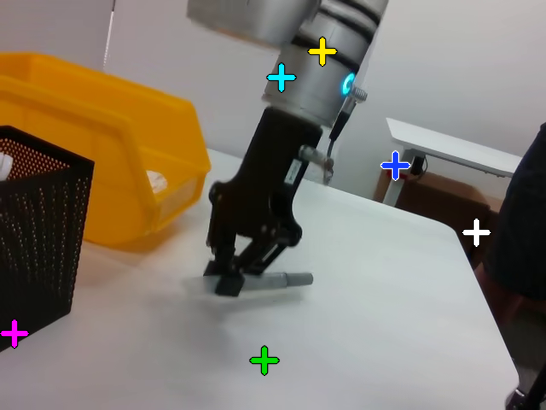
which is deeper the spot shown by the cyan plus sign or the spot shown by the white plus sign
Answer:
The spot shown by the white plus sign.
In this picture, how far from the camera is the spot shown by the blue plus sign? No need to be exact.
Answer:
270 centimeters.
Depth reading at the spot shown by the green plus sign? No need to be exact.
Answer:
36 centimeters.
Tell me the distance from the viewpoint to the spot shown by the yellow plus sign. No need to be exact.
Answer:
33 centimeters.
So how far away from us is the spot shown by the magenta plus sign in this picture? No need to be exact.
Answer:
31 centimeters.
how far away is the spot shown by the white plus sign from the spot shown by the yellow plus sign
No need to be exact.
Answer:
239 centimeters.
